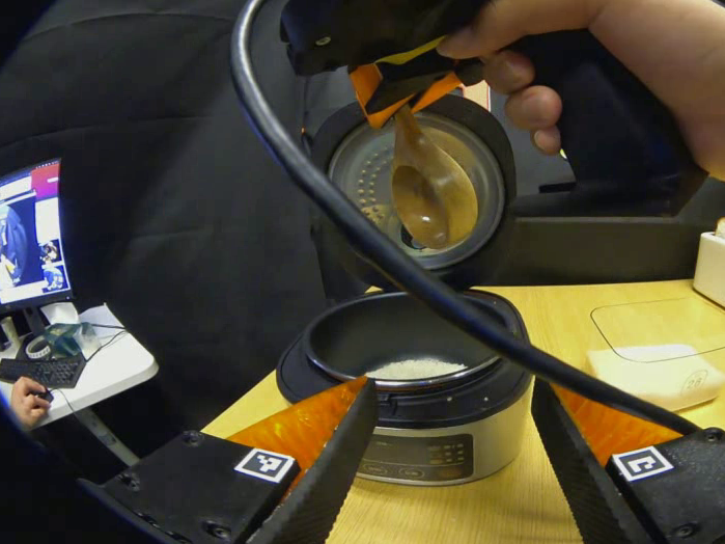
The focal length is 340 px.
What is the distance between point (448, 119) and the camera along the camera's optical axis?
26.3 centimetres

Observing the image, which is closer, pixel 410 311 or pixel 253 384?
pixel 410 311

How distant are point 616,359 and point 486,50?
1.391 ft

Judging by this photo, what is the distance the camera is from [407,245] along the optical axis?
14.21 inches

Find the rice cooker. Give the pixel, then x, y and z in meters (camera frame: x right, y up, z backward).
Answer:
(433, 429), at (0.035, -0.108, -0.175)

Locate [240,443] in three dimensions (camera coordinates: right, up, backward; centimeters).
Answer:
(-4.3, -6.0, -8.5)

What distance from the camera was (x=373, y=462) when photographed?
212 millimetres

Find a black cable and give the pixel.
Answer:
(381, 251)

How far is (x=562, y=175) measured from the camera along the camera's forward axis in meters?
0.608

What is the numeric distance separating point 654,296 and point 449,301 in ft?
2.450

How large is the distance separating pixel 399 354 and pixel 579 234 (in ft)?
1.861

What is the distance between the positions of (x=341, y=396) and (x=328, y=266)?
87.8 centimetres

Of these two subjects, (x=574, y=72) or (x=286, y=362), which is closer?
(x=574, y=72)

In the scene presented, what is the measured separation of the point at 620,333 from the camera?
416 millimetres

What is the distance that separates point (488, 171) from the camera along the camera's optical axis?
0.949 ft

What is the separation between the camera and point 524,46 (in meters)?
0.084

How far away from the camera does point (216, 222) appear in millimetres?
853

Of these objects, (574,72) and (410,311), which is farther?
(410,311)

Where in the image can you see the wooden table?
[464, 522]

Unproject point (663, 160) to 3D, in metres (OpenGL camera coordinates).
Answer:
(0.089, 0.038, -0.063)

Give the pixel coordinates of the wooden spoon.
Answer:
[433,194]
